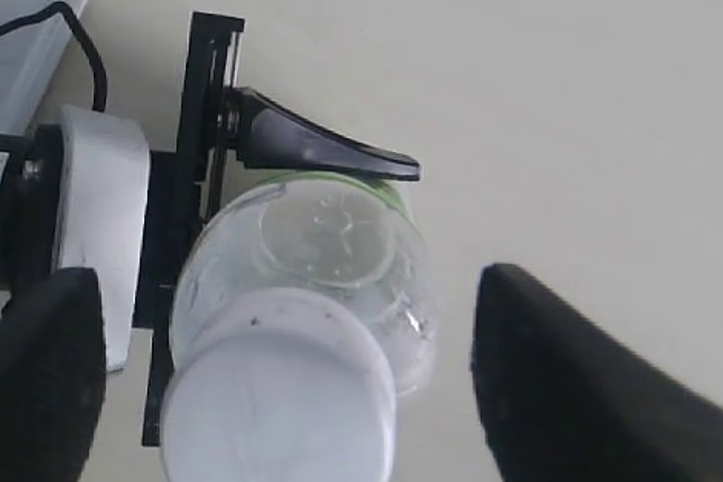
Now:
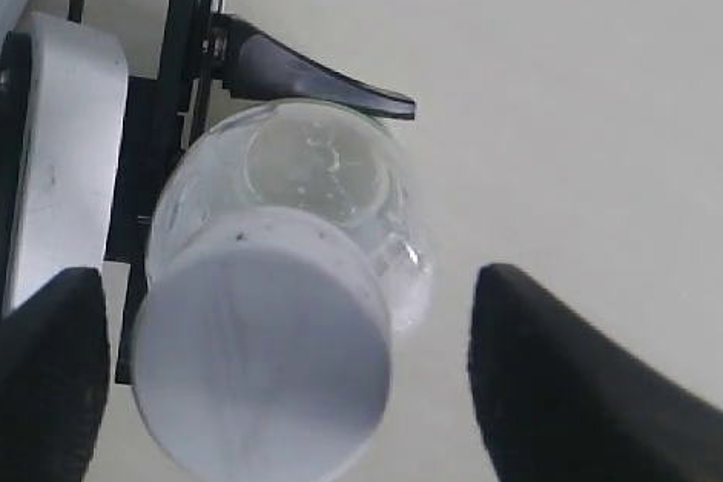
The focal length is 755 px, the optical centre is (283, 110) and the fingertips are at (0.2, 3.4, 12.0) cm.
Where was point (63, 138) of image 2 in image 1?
[92, 220]
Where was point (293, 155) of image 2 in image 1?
[303, 233]
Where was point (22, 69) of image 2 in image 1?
[54, 159]
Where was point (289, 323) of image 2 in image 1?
[298, 401]
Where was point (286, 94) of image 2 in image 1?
[296, 164]
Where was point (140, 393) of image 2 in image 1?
[168, 461]
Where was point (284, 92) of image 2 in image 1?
[294, 162]
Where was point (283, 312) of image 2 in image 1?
[293, 391]
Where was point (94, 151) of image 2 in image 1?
[120, 230]
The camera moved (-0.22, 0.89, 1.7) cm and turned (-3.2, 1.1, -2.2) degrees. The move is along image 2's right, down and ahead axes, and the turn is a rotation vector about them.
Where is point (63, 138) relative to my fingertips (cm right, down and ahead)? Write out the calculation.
Same point in image 1: (92, 220)
Lens distortion: small
Corrected for the turn = (92, 220) rotated by (3.2, -1.1, 2.2) degrees = (74, 170)
Parallax in y = 170 - 138 = 32 px
Pixels from centre = 170 - 110 = 60 px
Depth = (focal length * move down - pixels from centre * move ahead) / parallax = (755 * 0.89 - 60 * 1.7) / 32 = (671.95 - 102) / 32 = 569.95 / 32 = 17.8 cm
Right of the camera = (x - centre x) * depth / focal length = (63 - 283) * 17.8 / 755 = -5.2 cm
Down from the camera = (y - centre y) * depth / focal length = (138 - 110) * 17.8 / 755 = 0.7 cm
Offset = (right, down, depth) - fingertips = (-5.2, 0.7, 17.8) - (0.2, 3.4, 12.0) = (-5.4, -2.7, 5.8) cm
Would closing now pinch that exact spot? no
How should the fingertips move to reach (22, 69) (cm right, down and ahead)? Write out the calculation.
Same point in image 1: (54, 159)
Lens distortion: small
Corrected for the turn = (54, 159) rotated by (3.2, -1.1, 2.2) degrees = (38, 108)
Parallax in y = 108 - 69 = 39 px
Pixels from centre = 108 - 110 = -2 px
Depth = (focal length * move down - pixels from centre * move ahead) / parallax = (755 * 0.89 - (-2) * 1.7) / 39 = (671.95 - (-3.4)) / 39 = 675.35 / 39 = 17.3 cm
Right of the camera = (x - centre x) * depth / focal length = (22 - 283) * 17.3 / 755 = -6.0 cm
Down from the camera = (y - centre y) * depth / focal length = (69 - 110) * 17.3 / 755 = -0.9 cm
Offset = (right, down, depth) - fingertips = (-6.0, -0.9, 17.3) - (0.2, 3.4, 12.0) = (-6.2, -4.3, 5.3) cm
Would closing now pinch that exact spot? no
